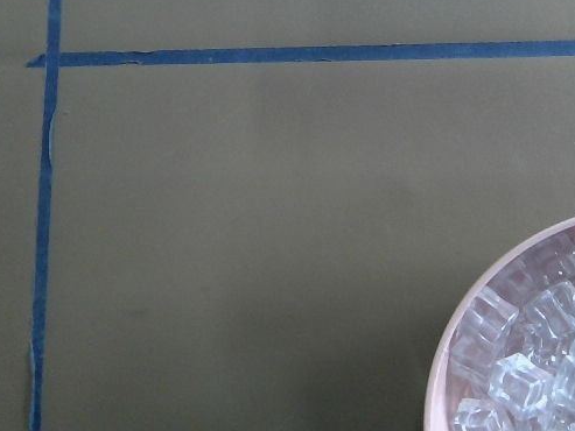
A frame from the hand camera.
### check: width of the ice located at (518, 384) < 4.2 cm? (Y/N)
Y

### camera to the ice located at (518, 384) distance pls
Around 0.276 m

